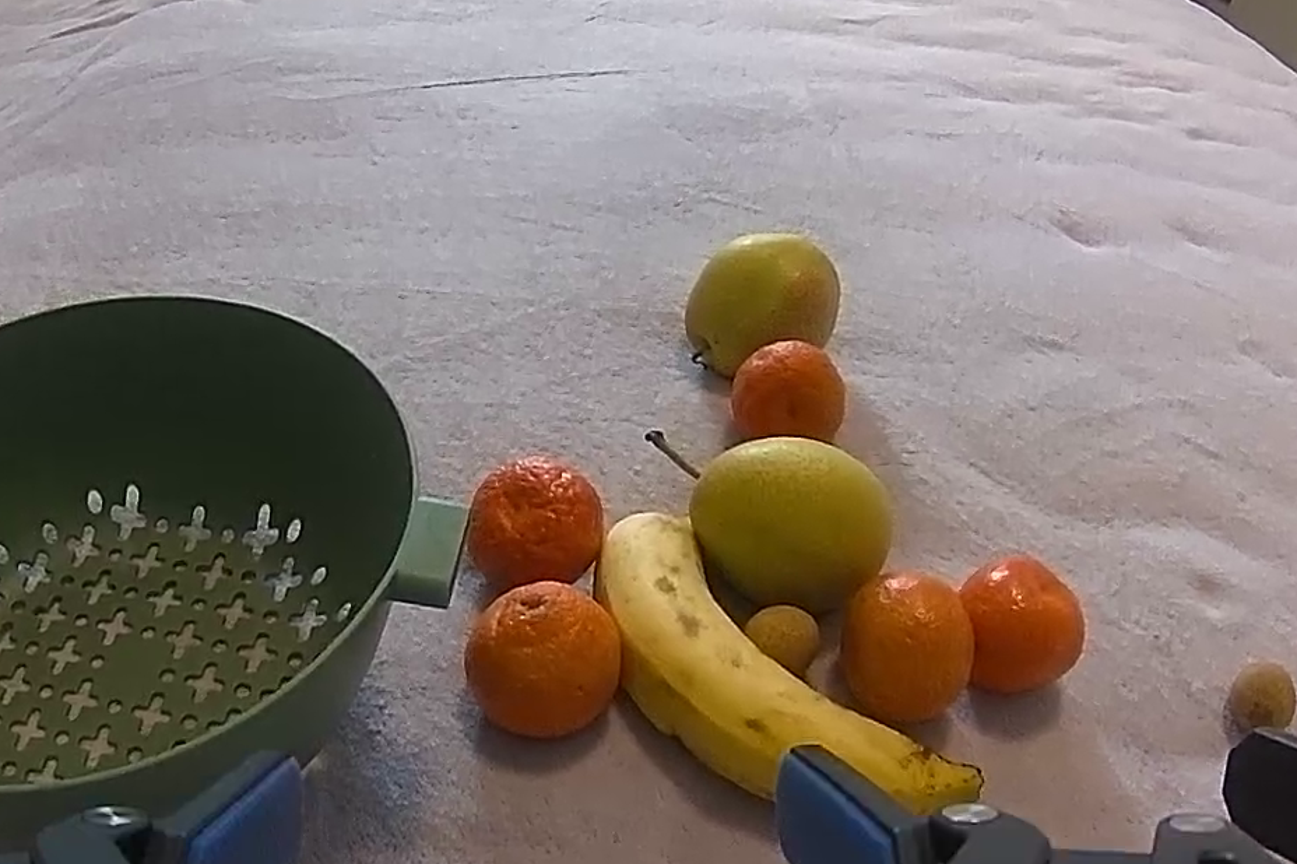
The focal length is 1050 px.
Edge to edge, how wide is the orange @ <544, 648> in cm?

around 5 centimetres

